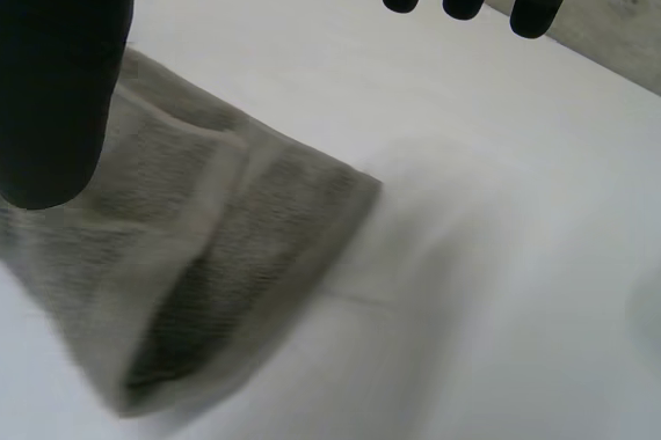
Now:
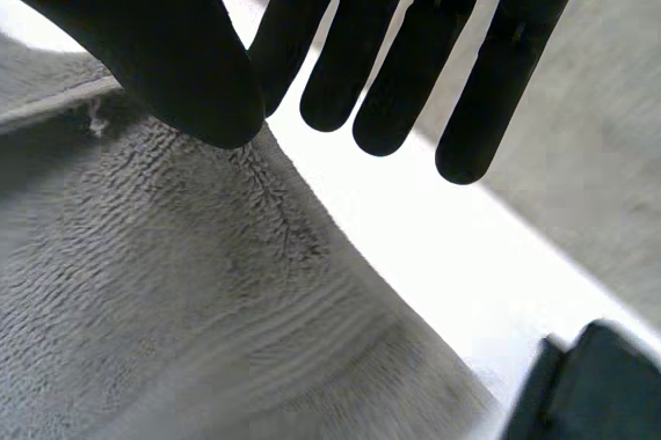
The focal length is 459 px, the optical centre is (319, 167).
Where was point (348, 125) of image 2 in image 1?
[459, 33]
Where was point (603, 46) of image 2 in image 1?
out of view
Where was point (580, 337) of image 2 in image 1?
out of view
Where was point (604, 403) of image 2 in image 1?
out of view
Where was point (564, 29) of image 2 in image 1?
out of view
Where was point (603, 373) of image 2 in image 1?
out of view
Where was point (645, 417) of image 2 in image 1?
out of view
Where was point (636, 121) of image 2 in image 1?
out of view
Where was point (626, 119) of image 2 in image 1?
out of view
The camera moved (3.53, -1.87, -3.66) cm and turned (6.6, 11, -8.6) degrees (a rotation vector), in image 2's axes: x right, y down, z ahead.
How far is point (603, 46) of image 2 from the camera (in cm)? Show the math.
Same point in image 1: out of view, so can't triangulate
Depth by eye: about 53.4 cm
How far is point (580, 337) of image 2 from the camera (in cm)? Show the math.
Same point in image 1: out of view, so can't triangulate
Depth by eye: about 37.0 cm
